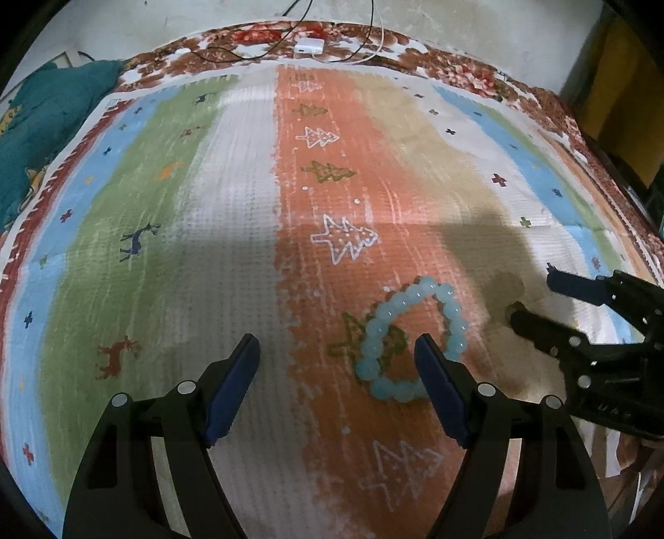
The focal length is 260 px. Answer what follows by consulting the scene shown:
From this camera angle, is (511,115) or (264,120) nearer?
(264,120)

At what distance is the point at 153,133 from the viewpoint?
0.21 m

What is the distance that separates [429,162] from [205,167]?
0.21 meters

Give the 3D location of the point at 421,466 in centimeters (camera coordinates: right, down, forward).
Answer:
(4.1, 9.4, 9.3)

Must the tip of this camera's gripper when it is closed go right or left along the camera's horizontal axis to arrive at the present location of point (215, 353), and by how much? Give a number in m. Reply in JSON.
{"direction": "left", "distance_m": 0.059}

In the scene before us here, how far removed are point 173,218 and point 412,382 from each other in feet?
0.59

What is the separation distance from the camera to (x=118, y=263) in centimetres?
12.5

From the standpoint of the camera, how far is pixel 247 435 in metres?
0.09

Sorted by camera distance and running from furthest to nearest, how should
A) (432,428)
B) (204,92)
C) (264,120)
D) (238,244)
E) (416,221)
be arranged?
(204,92) → (264,120) → (416,221) → (238,244) → (432,428)

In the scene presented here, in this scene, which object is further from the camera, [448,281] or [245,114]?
[245,114]

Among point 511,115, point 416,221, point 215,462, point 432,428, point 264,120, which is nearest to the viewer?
point 215,462

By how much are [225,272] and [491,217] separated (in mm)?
219

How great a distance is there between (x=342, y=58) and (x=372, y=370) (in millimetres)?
622

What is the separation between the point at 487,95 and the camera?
49.6 cm

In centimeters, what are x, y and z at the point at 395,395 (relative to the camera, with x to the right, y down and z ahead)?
(2.9, 6.0, 11.2)

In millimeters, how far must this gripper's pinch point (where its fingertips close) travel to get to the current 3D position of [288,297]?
34

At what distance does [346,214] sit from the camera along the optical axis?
0.17m

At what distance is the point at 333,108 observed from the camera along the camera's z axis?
267 millimetres

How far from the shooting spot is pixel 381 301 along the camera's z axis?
5.49 inches

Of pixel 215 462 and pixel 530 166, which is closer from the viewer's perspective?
pixel 215 462

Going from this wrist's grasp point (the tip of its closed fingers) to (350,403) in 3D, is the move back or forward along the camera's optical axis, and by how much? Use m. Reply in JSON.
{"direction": "back", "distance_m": 0.022}

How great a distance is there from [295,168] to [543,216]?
0.897ft

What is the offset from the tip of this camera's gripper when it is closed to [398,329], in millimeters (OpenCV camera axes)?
(33, -5, 1)

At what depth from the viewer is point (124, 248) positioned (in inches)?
5.16

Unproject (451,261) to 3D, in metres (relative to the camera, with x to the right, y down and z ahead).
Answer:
(0.079, -0.009, 0.162)

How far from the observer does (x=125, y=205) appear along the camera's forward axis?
15.2 centimetres

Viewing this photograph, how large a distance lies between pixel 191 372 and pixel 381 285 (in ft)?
0.37
